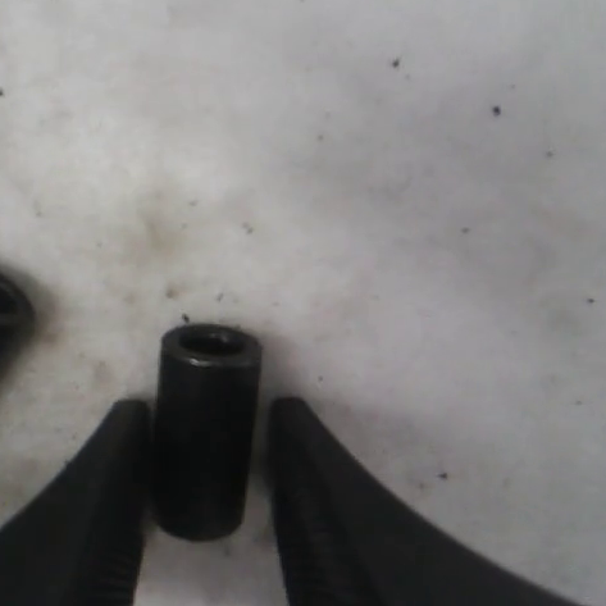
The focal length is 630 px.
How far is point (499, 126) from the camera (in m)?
0.109
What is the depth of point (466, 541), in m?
0.128
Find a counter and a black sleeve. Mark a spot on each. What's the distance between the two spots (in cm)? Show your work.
Counter: pixel (377, 183), depth ≈ 11.2 cm
Black sleeve: pixel (208, 433), depth ≈ 10.4 cm
Difference across the image ≈ 5.2 cm
Depth difference = 11.2 - 10.4 = 0.8 cm
Distance = √(difference across the image² + depth difference²) = √(5.2² + 0.8²) = 5.3 cm
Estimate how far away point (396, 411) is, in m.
0.121
